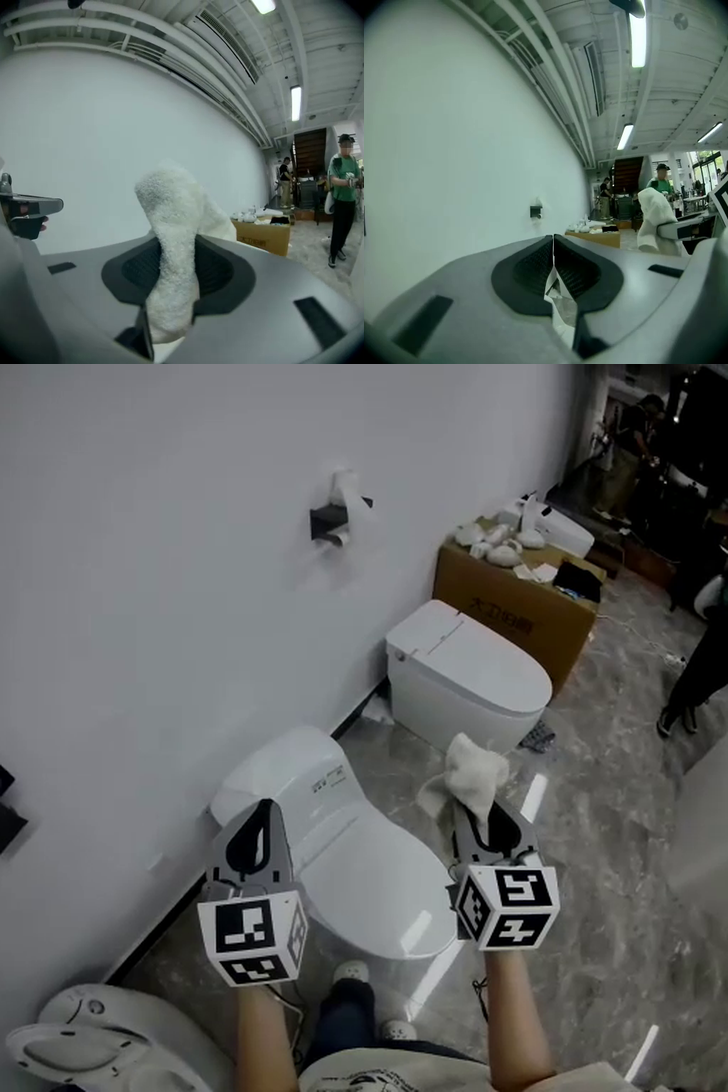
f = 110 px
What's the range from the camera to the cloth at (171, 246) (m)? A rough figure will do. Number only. 0.09
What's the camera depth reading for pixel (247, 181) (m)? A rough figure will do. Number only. 2.09
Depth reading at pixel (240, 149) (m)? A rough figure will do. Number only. 2.01
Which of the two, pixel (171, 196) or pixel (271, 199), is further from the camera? pixel (271, 199)
